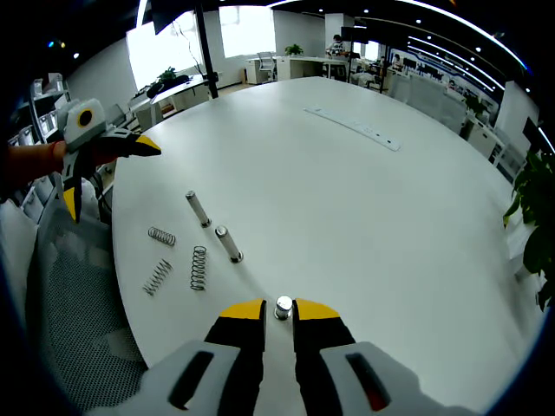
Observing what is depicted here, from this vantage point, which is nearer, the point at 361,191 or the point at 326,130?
the point at 361,191

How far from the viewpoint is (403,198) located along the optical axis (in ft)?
0.837

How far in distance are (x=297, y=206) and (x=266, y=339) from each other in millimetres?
172

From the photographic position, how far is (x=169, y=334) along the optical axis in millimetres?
146

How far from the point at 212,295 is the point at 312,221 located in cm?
15.3

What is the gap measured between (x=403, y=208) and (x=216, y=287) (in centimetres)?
28.7

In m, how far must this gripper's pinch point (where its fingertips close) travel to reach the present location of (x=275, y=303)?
0.058

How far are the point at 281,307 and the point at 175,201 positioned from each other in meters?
0.250

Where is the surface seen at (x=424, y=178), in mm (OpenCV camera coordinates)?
(295, -76, 286)

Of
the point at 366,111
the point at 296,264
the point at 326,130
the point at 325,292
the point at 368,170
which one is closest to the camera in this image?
the point at 325,292

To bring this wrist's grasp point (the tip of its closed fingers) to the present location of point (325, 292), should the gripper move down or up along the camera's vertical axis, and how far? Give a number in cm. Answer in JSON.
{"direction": "down", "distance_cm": 2.0}

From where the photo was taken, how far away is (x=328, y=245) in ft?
0.699

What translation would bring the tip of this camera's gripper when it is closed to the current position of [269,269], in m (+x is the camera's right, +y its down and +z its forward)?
(-0.017, -0.001, 0.073)

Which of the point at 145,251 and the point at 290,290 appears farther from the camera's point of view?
the point at 145,251

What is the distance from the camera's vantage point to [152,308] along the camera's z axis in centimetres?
16.4

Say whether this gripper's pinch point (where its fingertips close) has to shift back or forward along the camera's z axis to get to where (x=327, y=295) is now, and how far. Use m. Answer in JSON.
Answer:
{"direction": "forward", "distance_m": 0.051}

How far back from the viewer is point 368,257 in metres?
0.199

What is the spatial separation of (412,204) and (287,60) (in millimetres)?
3950

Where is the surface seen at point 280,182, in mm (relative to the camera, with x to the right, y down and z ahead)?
(-1, -51, 285)

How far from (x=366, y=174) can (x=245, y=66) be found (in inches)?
202.65

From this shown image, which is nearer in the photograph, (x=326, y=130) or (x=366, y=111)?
(x=326, y=130)

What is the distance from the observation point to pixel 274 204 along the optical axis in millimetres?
257

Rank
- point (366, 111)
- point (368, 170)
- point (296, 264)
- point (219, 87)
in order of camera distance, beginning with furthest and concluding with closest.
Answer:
point (219, 87)
point (366, 111)
point (368, 170)
point (296, 264)

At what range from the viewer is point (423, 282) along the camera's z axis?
0.168m

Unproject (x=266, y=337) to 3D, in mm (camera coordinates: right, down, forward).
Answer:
(-14, 121, 152)

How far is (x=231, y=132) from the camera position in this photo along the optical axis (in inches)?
16.25

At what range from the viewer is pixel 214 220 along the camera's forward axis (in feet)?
0.801
